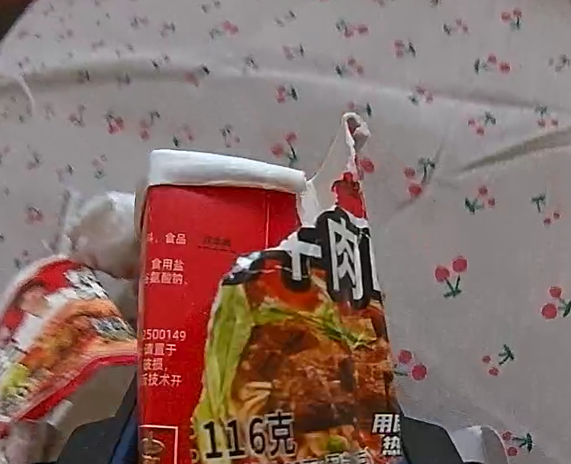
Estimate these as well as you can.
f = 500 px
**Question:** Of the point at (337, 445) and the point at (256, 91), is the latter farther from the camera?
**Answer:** yes

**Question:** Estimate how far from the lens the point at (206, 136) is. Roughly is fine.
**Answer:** 25 cm

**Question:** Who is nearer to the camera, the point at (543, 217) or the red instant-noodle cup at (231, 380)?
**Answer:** the red instant-noodle cup at (231, 380)

